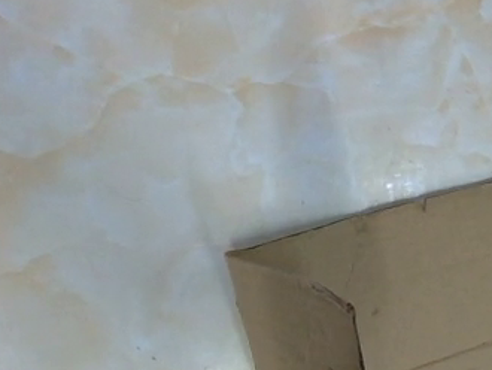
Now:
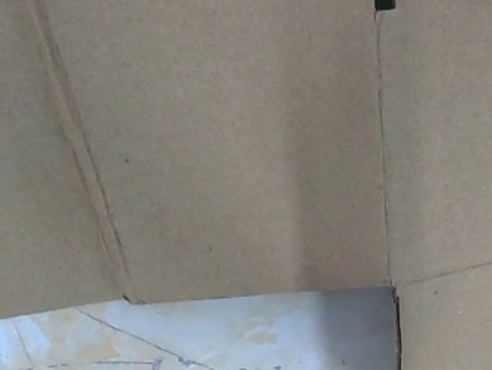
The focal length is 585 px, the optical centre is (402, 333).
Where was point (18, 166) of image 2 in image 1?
out of view
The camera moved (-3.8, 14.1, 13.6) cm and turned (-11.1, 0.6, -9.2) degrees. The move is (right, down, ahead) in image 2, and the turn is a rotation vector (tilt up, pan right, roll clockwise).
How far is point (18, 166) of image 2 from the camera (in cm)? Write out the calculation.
Same point in image 1: out of view, so can't triangulate
Depth ≈ 11.6 cm
